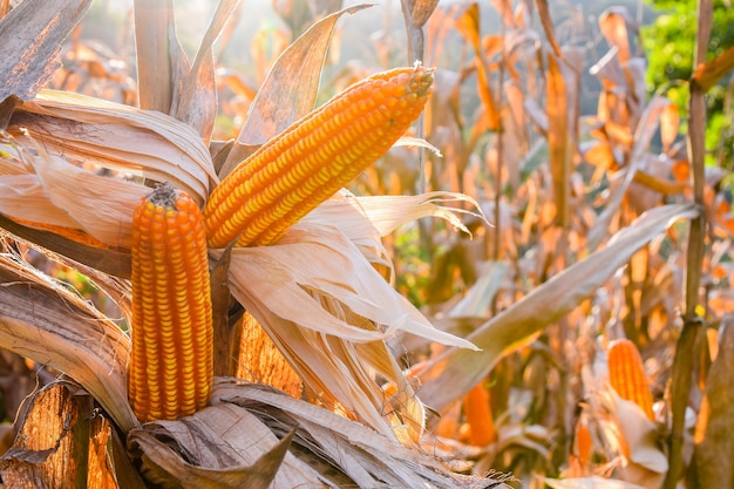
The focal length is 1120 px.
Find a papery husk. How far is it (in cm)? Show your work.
Location: (341, 310)
Edge pixels: (306, 218), (402, 441)
Size in pixels = sqrt((402 - 306)^2 + (441 - 218)^2) = 243 px
True size ≈ 17.7 cm
Depth = focal length * true size / size in pixels = 1120 * 17.7 / 243 = 81.6 cm
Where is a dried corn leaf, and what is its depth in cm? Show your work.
Location: (541, 308)
Edge pixels: (421, 398), (691, 205)
Size in pixels = sqrt((691 - 421)^2 + (398 - 205)^2) = 332 px
True size ≈ 35.0 cm
Depth = focal length * true size / size in pixels = 1120 * 35.0 / 332 = 118.1 cm
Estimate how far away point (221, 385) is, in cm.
80.9
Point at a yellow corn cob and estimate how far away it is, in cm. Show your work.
Location: (170, 308)
Edge pixels: (165, 184), (170, 419)
Size in pixels = sqrt((170 - 165)^2 + (419 - 184)^2) = 235 px
True size ≈ 15.4 cm
Depth = focal length * true size / size in pixels = 1120 * 15.4 / 235 = 73.4 cm
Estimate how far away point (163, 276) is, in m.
0.713
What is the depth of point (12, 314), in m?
0.774
